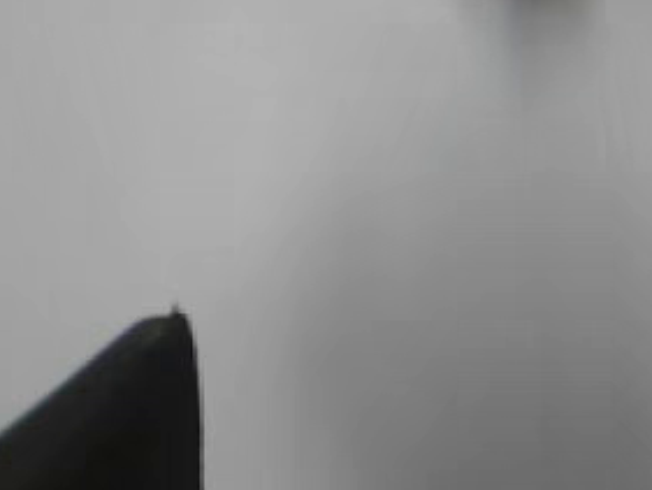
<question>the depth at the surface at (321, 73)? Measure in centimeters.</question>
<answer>29.5 cm from the camera.</answer>
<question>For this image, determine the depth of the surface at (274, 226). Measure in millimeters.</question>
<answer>It's 298 mm away.</answer>
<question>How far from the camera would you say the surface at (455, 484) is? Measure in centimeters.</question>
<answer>About 29.6 cm.</answer>
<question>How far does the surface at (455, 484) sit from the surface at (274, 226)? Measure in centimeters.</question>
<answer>It comes to 8.0 cm.</answer>
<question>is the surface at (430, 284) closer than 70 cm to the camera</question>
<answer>yes</answer>
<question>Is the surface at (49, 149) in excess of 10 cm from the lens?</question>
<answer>yes</answer>
